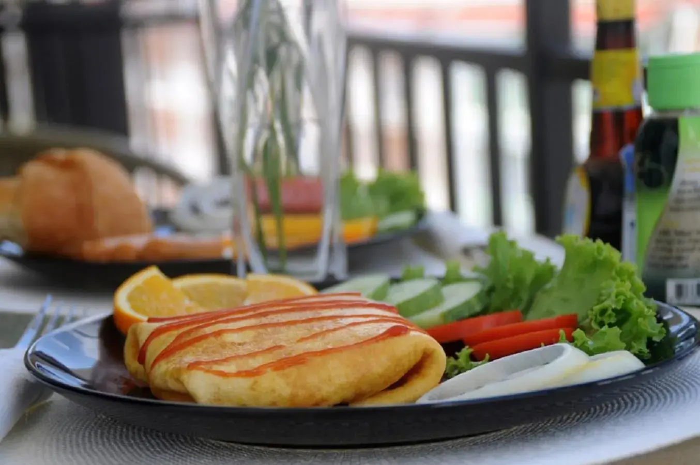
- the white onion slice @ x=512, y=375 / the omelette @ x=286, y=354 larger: the omelette
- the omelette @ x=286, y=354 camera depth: 607 mm
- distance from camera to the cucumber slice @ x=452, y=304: 737 mm
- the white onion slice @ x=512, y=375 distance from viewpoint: 619 mm
